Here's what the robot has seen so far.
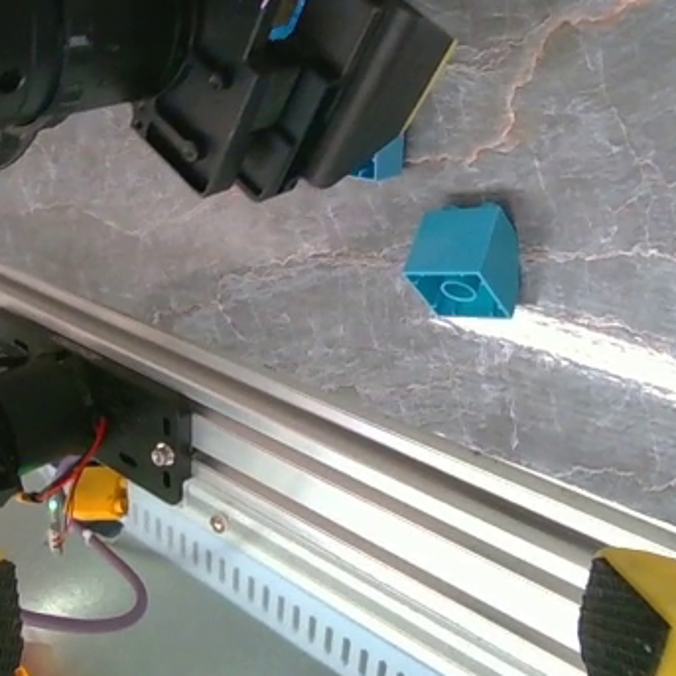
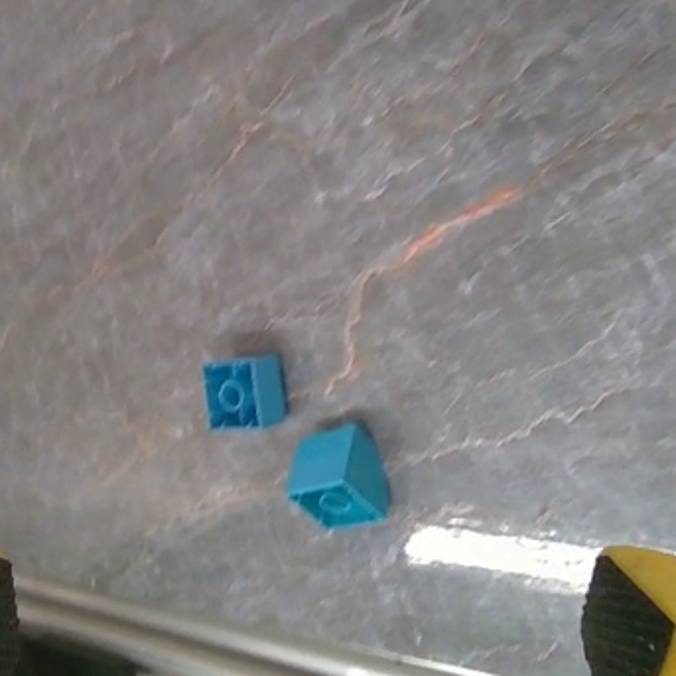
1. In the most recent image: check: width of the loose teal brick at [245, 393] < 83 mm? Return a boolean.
True
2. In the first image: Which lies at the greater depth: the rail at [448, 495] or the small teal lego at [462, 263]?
The rail.
